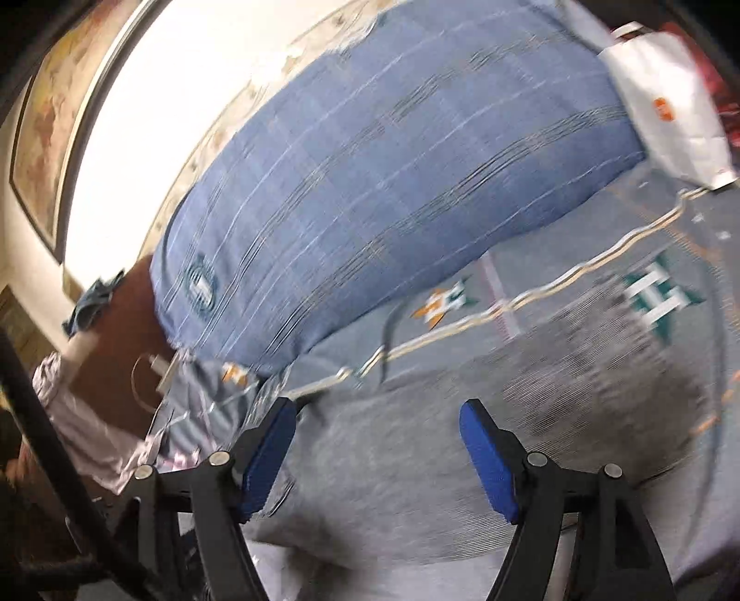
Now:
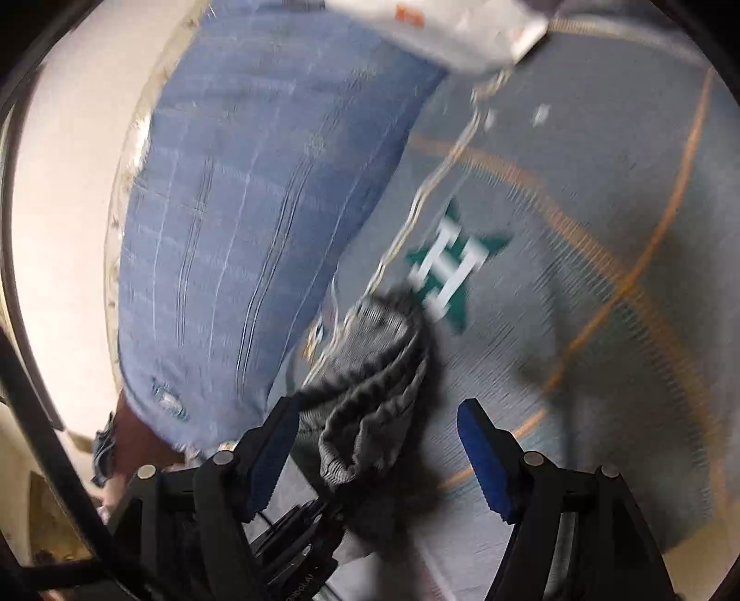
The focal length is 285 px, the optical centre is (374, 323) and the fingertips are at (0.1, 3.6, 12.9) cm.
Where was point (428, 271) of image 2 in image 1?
[636, 293]
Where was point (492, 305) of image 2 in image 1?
[690, 337]
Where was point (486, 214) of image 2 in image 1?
[689, 276]
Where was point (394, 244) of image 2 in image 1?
[596, 259]
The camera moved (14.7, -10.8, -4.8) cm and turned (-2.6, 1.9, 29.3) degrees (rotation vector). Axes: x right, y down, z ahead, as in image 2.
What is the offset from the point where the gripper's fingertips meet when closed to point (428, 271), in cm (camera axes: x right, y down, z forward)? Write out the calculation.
Same point in image 1: (636, 293)
Lens distortion: too large to triangulate
Depth ≈ 23.2 cm
Right of the camera ≈ 4.5 cm
Down from the camera ≈ -4.4 cm
Offset = (right, down, depth) - fingertips = (4.5, -4.4, 23.2) - (0.1, 3.6, 12.9) = (4.4, -8.0, 10.3) cm
Would the fingertips close on that exact spot? no
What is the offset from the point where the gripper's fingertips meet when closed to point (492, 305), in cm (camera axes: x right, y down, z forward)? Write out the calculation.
Same point in image 1: (690, 337)
Lens distortion: too large to triangulate
Depth ≈ 17.3 cm
Right of the camera ≈ 7.6 cm
Down from the camera ≈ -1.2 cm
Offset = (right, down, depth) - fingertips = (7.6, -1.2, 17.3) - (0.1, 3.6, 12.9) = (7.5, -4.8, 4.4) cm
Would the fingertips close on that exact spot? no
